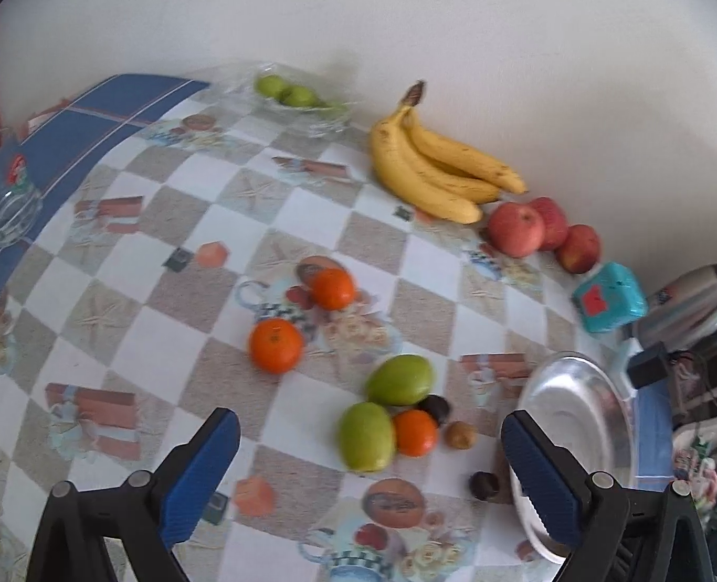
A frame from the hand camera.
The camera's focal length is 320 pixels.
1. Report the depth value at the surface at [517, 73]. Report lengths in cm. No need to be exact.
approximately 33cm
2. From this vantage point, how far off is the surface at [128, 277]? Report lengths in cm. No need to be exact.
approximately 23cm
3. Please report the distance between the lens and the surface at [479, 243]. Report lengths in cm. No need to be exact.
approximately 39cm
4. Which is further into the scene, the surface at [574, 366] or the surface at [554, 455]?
the surface at [574, 366]
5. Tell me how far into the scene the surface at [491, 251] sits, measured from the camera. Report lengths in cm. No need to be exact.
approximately 38cm
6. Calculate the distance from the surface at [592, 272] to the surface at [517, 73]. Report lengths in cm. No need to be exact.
approximately 36cm
